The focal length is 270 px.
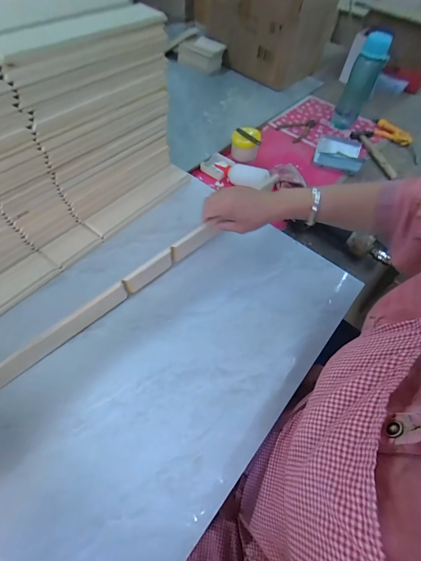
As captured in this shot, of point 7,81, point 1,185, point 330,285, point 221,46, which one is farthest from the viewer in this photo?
point 221,46

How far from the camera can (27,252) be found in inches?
20.14

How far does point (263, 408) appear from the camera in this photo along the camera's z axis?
418 millimetres

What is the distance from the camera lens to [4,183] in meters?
0.411

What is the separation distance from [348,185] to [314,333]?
25.7cm

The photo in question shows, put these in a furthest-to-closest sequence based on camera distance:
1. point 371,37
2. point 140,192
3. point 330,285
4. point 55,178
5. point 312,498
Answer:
1. point 371,37
2. point 140,192
3. point 330,285
4. point 55,178
5. point 312,498

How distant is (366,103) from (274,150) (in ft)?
1.086

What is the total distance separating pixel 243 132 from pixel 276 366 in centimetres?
62.7

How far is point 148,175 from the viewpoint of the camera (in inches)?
25.26

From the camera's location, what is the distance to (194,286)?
20.51 inches

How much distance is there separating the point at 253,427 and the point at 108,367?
9.61 inches

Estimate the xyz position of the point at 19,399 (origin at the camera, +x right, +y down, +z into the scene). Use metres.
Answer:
(-0.287, 0.179, 0.405)

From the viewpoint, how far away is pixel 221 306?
510 millimetres

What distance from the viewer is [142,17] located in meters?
0.446

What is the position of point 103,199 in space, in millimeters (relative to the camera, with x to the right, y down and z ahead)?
(-233, -176, 585)

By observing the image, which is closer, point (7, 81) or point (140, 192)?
point (7, 81)

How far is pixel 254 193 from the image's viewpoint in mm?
449

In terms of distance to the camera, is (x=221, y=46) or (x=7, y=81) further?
(x=221, y=46)

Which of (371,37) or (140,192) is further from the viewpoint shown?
(371,37)

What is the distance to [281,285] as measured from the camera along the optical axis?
0.544 m

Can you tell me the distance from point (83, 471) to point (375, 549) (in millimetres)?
359

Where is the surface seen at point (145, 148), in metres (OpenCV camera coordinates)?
(-0.145, -0.294, 0.599)

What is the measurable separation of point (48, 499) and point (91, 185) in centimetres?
51.7
